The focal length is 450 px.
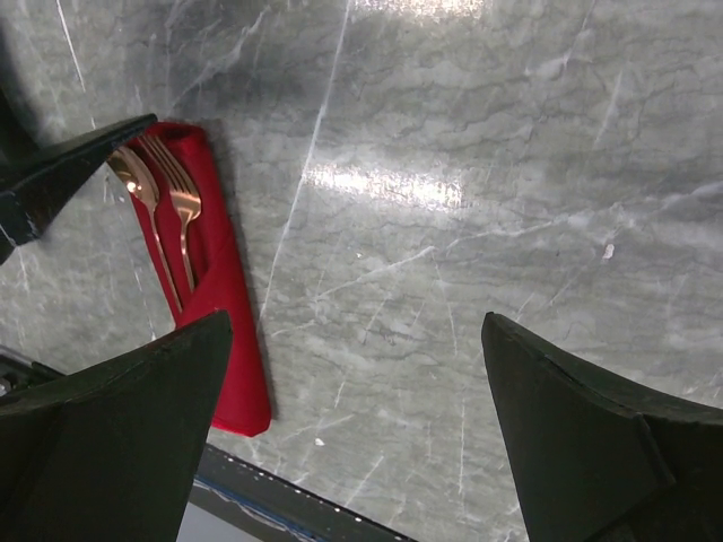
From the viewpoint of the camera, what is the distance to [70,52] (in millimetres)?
293

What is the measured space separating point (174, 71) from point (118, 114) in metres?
0.067

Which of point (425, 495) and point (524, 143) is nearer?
point (524, 143)

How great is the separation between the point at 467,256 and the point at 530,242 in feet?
0.108

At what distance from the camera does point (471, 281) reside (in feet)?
0.774

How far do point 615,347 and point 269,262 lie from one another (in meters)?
0.208

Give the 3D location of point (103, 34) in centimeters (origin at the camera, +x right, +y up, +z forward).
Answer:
(-16.6, 14.6, 27.4)

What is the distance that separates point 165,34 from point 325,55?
0.352ft

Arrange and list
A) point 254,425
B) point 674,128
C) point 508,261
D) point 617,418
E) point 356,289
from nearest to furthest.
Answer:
point 617,418, point 674,128, point 508,261, point 356,289, point 254,425

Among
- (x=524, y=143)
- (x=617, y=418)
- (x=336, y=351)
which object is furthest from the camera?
(x=336, y=351)

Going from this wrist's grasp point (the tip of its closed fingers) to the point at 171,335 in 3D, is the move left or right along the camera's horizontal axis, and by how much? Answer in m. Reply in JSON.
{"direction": "left", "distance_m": 0.048}

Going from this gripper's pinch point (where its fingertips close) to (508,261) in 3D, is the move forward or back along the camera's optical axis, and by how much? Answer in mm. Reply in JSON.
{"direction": "forward", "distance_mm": 72}

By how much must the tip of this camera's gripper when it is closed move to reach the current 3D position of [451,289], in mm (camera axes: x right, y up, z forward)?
(50, 7, 94)

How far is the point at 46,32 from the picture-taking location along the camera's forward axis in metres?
0.295

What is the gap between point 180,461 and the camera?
112 mm

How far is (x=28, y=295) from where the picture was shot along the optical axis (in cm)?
48.4

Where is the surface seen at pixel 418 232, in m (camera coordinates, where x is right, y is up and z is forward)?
(0.026, 0.019, 0.237)

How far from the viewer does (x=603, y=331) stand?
0.216 metres

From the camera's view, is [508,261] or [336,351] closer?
[508,261]

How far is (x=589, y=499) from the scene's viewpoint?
78mm

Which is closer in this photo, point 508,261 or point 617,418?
point 617,418

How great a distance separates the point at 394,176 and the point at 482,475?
20.7cm

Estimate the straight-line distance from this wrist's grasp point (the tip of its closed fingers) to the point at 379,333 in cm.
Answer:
13.4

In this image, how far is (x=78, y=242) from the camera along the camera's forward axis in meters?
0.391

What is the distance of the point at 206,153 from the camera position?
264 mm

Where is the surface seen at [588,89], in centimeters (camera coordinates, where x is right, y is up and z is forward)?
(8.7, 7.1, 17.6)

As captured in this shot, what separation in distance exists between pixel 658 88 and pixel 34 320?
0.615m
